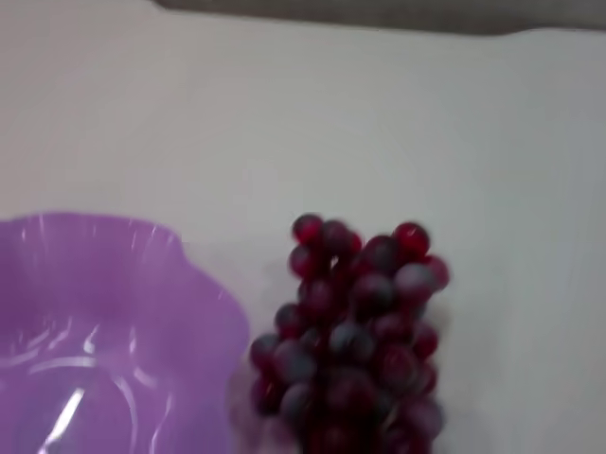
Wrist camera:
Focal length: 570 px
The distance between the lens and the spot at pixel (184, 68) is 20.5 inches.
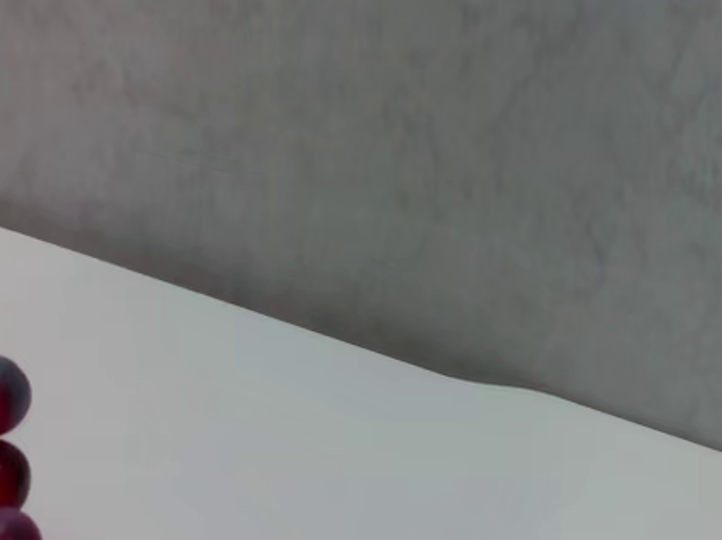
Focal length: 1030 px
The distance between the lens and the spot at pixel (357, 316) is 24.3 inches.
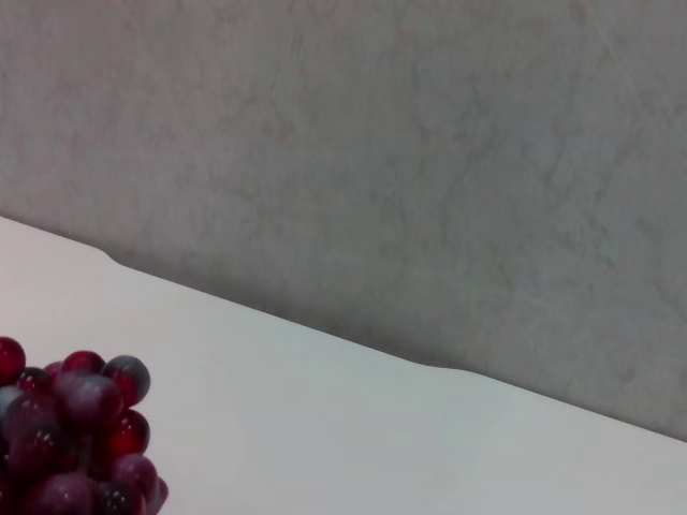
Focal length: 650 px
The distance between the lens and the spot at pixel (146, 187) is 26.3 inches.
